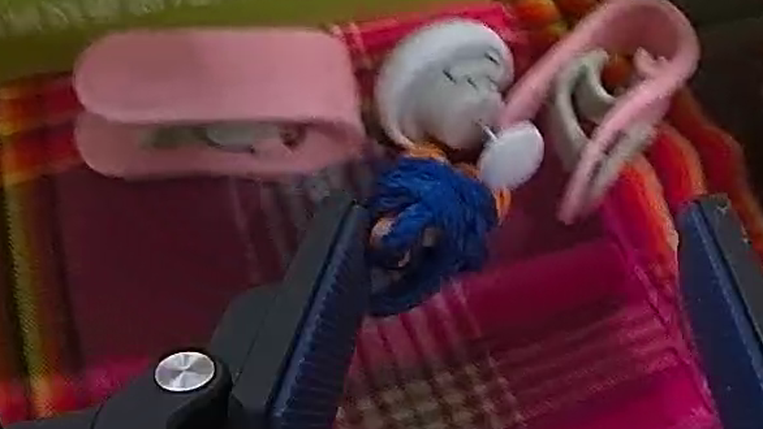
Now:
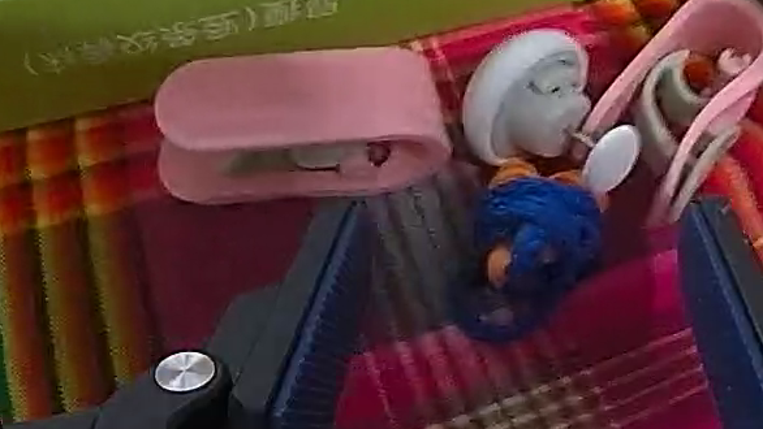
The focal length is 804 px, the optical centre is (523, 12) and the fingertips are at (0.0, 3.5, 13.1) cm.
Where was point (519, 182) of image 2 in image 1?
[412, 166]
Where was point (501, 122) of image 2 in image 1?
[409, 109]
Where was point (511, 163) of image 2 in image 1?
[417, 150]
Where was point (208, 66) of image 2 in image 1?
[130, 40]
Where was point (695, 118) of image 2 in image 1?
[607, 116]
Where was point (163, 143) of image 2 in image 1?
[82, 114]
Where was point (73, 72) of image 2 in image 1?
out of view
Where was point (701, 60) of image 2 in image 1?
[618, 60]
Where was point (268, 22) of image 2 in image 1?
[193, 0]
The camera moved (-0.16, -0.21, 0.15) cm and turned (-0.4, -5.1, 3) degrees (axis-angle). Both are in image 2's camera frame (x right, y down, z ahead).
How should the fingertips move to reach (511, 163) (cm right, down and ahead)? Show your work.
Same point in image 1: (417, 150)
Lens distortion: too large to triangulate
Estimated depth ≈ 13.2 cm
Right of the camera = (x − centre x) × depth ÷ focal length = (511 − 523) × 13.2 ÷ 804 = -0.2 cm
Down from the camera = (y − centre y) × depth ÷ focal length = (163 − 12) × 13.2 ÷ 804 = 2.5 cm
From the fingertips = (right, down, depth) − fingertips = (-0.2, 2.5, 13.2) − (0.0, 3.5, 13.1) = (-0.2, -1.0, 0.1) cm
Would closing now pinch that exact spot? yes
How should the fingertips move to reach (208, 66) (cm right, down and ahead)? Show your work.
Same point in image 1: (130, 40)
Lens distortion: too large to triangulate
Estimated depth ≈ 12.2 cm
Right of the camera ≈ -5.1 cm
Down from the camera ≈ 0.9 cm
From the fingertips = (right, down, depth) − fingertips = (-5.1, 0.9, 12.2) − (0.0, 3.5, 13.1) = (-5.1, -2.6, -0.9) cm
Would closing now pinch that exact spot? no
